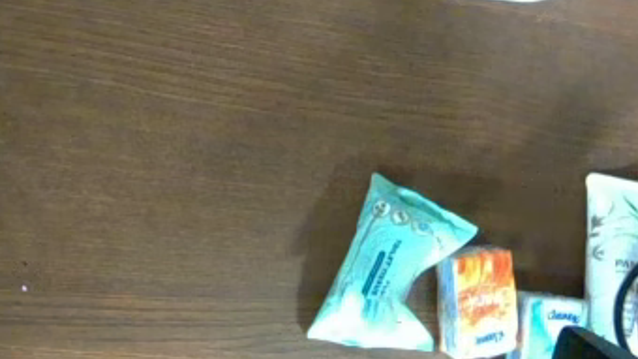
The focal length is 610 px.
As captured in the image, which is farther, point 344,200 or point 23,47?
point 344,200

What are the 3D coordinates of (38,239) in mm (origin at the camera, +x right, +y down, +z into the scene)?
(-188, 40, 392)

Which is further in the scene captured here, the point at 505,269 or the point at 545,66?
the point at 545,66

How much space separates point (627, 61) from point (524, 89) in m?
0.101

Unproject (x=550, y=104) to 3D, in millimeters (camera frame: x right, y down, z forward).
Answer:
(184, -61, 507)

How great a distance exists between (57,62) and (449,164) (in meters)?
0.297

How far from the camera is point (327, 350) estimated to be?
1.485 feet

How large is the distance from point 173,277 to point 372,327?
14.0 centimetres

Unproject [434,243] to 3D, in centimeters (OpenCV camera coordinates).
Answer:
(7.6, 4.2, 42.3)

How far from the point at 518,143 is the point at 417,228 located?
135 mm

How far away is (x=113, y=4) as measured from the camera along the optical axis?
1.332ft

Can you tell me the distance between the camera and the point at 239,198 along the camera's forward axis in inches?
17.04

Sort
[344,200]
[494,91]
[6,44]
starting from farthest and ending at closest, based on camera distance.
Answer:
1. [494,91]
2. [344,200]
3. [6,44]

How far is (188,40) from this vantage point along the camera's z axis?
42.2 cm

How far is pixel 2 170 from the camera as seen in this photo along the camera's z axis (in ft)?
1.264

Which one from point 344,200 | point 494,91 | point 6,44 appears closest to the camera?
point 6,44

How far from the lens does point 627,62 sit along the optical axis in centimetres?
52.8

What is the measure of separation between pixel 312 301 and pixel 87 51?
238mm

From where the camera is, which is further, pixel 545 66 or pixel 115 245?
pixel 545 66

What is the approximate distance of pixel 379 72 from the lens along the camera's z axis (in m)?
0.464

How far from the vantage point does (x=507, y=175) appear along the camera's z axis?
1.625 feet

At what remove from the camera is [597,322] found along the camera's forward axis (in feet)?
1.592

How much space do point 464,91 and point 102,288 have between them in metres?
0.307
